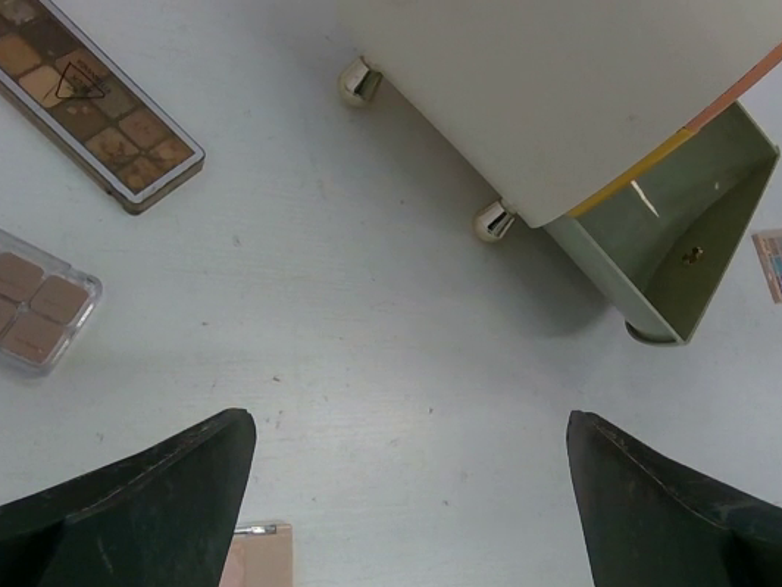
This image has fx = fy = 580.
(1) Would lining up on the palette at pixel (x=30, y=50) mean heading right? Write 1 for yes and 0 for no.
Solution: 0
(2) Sideways distance, fingertips to the green drawer at pixel (x=656, y=246)?
Solution: From here, 184 mm to the right.
(3) The green drawer at pixel (x=656, y=246): still ahead of the fingertips after they advance 130 mm in the direction they face? Write 1 for yes and 0 for no.
Solution: 1
